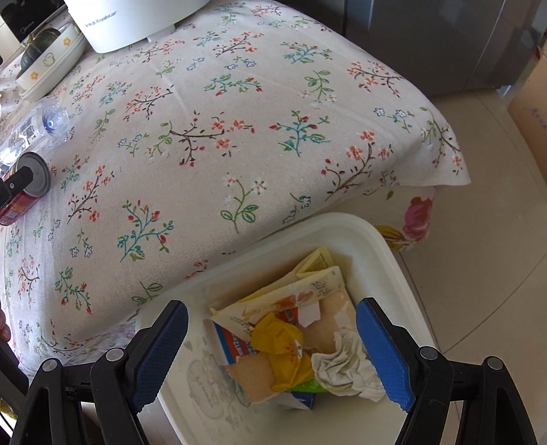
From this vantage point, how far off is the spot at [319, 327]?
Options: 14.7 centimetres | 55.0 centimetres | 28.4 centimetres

28.4 centimetres

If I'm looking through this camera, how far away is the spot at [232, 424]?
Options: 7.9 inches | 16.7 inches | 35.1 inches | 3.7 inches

7.9 inches

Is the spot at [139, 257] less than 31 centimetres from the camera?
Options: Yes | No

Yes

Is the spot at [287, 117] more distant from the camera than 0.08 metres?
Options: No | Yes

Yes

